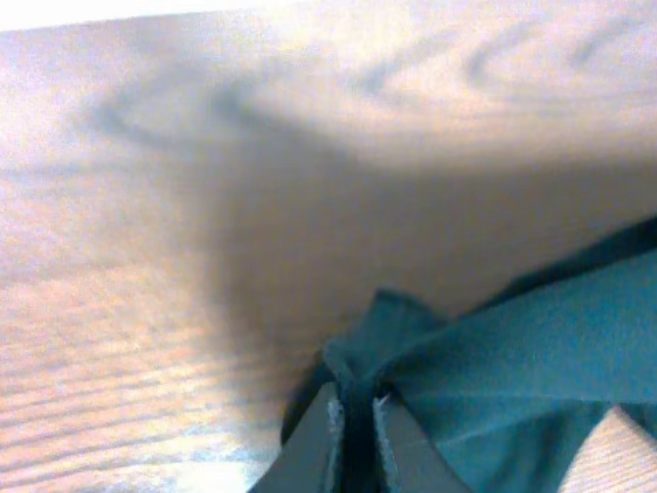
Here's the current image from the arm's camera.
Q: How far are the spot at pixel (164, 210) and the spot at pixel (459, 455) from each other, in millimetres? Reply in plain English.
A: The distance of the spot at pixel (164, 210) from the spot at pixel (459, 455) is about 256 millimetres.
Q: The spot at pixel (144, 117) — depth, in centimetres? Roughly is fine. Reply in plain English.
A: Along the camera's viewing axis, the spot at pixel (144, 117) is 33 centimetres out.
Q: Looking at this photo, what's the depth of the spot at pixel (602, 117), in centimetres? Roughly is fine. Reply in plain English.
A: The camera is separated from the spot at pixel (602, 117) by 37 centimetres.
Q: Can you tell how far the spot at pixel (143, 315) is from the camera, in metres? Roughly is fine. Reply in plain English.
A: Relative to the camera, the spot at pixel (143, 315) sits at a depth of 0.30 metres.
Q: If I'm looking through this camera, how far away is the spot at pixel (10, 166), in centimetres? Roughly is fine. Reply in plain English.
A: Measured from the camera, the spot at pixel (10, 166) is 32 centimetres away.
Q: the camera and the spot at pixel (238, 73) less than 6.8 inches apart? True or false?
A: False.
